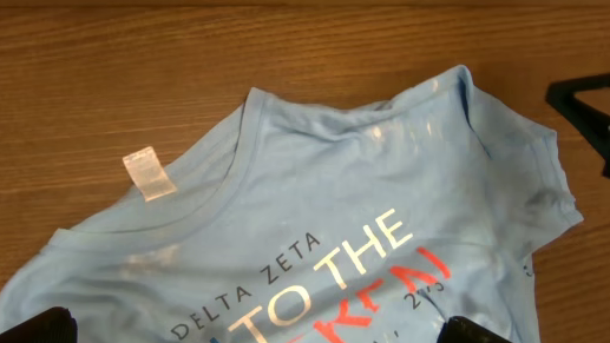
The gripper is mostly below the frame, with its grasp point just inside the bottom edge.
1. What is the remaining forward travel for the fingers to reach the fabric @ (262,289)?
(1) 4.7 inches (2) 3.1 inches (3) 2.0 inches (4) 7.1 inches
4
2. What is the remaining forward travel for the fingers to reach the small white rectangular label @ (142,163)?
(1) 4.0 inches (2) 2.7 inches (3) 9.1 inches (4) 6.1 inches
3
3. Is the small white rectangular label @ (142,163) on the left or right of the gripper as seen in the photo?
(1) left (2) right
1
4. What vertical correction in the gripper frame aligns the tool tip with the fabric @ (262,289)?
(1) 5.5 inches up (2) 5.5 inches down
2
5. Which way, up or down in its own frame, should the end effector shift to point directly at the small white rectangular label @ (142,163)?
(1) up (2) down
2
